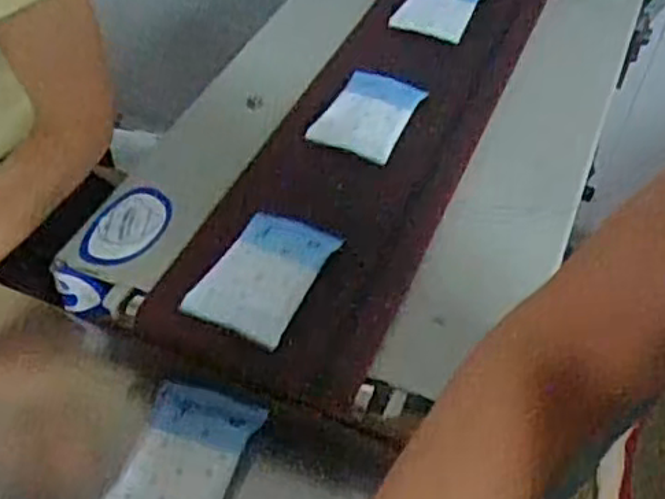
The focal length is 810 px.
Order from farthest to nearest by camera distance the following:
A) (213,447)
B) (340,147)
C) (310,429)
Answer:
(340,147), (310,429), (213,447)

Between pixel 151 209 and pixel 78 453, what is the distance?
0.44 metres

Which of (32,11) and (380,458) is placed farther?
(380,458)

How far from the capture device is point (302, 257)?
2.370 ft

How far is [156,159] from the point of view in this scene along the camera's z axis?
1193 millimetres

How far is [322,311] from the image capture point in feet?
2.49

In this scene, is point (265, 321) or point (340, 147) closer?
point (265, 321)

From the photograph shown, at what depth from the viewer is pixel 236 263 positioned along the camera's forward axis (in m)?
0.70

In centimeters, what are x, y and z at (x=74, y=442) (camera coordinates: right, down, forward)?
(-32.7, 24.4, 104.4)

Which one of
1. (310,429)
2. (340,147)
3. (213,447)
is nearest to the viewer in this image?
(213,447)

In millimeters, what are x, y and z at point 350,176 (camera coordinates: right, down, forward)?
(19, -77, 842)

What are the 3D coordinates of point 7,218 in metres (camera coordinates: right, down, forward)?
(-0.319, -0.031, 0.801)

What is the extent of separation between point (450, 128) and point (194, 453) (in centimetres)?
65.7

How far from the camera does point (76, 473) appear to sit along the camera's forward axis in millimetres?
1066

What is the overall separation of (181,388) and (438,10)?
1.915 ft

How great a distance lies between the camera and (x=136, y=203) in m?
0.77

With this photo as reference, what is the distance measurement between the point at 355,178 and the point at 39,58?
1.069ft

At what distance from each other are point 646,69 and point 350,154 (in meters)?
0.92

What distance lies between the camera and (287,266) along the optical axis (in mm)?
714

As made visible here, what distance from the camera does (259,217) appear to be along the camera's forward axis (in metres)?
0.75

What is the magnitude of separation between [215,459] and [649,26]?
110.6 cm

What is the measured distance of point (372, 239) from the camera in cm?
90.7

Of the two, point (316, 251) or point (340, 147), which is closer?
point (316, 251)
